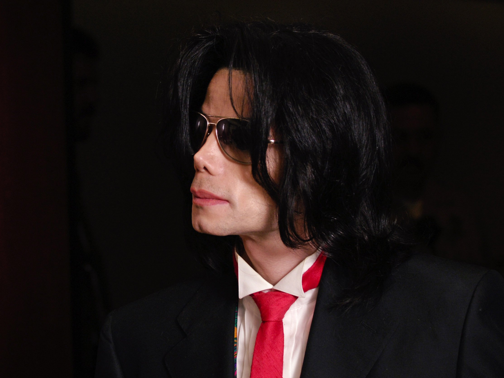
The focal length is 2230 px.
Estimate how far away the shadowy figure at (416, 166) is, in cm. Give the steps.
Endpoints: (396, 84), (452, 259)
Physical size ≈ 25.4 cm
Size in pixels = √((452 - 396)² + (259 - 84)²) = 184 px
Distance = focal length · physical size / size in pixels = 2230 · 25.4 / 184 = 307.8 cm
